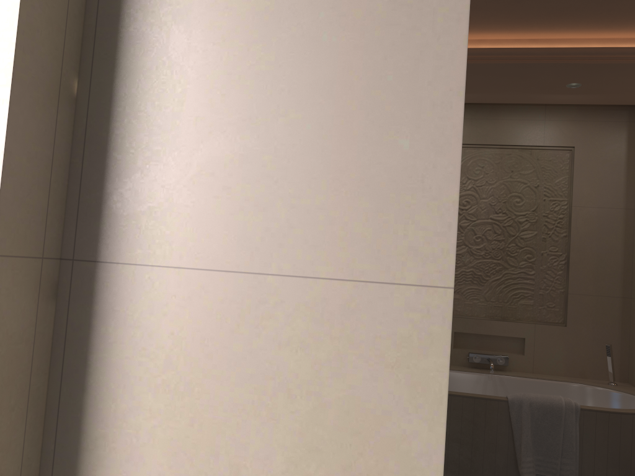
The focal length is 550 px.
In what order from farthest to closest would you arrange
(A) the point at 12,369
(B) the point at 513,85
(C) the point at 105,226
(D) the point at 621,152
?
(D) the point at 621,152 > (B) the point at 513,85 > (C) the point at 105,226 > (A) the point at 12,369

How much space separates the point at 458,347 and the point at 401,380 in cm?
374

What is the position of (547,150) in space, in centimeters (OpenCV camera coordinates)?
(172, -65, 412)

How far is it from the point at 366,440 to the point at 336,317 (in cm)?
14

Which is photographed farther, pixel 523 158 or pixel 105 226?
pixel 523 158

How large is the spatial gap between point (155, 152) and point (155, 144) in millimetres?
10

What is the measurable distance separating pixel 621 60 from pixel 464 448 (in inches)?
94.2

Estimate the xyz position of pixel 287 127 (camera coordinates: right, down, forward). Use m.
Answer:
(-0.04, -0.13, 0.65)

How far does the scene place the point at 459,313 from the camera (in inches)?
164

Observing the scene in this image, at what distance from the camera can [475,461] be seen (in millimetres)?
3040

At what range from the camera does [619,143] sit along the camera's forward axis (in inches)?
158

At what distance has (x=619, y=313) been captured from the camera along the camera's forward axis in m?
3.93

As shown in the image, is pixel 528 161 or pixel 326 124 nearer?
pixel 326 124

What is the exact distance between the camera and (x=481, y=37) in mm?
3322

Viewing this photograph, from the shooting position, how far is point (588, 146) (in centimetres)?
405

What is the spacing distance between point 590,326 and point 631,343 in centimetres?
28

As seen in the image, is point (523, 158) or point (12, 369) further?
point (523, 158)

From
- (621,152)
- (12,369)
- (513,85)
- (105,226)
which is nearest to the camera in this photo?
(12,369)

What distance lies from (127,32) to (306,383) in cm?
49

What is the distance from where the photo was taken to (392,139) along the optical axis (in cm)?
62

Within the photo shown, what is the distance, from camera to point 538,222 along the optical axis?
13.5 feet

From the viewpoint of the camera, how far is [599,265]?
3.98 m

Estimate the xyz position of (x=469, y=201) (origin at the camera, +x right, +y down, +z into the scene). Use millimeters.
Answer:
(1163, -277, 4200)
